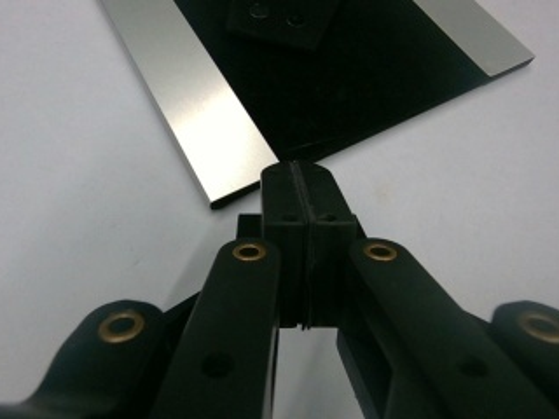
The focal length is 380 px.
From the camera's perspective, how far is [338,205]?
3.47 inches

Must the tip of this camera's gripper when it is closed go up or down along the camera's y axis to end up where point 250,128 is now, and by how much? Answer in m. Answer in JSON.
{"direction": "up", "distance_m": 0.028}

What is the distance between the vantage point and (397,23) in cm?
18.3

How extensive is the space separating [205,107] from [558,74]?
6.49 inches

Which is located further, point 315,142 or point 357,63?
point 357,63

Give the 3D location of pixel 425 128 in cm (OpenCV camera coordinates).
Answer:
(6.1, -3.4, 16.0)

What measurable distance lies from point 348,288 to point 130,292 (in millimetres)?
75

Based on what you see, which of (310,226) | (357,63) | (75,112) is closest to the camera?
(310,226)

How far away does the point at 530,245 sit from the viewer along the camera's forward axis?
141 mm

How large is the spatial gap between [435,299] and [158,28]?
167mm

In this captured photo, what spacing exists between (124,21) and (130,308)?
0.522 ft

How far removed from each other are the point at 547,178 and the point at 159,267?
153 millimetres

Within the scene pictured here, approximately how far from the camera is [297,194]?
93 mm

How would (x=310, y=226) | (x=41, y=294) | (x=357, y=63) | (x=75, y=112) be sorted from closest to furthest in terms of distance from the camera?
(x=310, y=226), (x=41, y=294), (x=75, y=112), (x=357, y=63)

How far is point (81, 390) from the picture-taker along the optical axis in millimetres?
46

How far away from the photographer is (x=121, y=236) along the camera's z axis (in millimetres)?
128

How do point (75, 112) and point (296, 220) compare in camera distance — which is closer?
point (296, 220)

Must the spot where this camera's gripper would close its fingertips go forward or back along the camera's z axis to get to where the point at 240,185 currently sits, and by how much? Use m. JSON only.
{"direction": "forward", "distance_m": 0.030}

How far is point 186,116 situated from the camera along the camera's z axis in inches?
5.91

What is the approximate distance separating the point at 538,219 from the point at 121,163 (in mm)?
159

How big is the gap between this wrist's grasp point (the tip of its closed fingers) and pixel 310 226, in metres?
0.028

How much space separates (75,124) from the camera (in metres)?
0.146

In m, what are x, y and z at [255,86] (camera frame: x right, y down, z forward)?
(-0.010, -0.052, 0.159)

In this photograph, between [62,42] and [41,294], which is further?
[62,42]

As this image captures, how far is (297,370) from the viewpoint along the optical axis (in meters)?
0.114

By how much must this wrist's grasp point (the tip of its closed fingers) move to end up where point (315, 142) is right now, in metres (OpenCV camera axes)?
(0.013, -0.022, 0.041)

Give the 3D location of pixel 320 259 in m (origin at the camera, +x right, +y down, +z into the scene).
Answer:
(0.009, 0.011, 0.082)
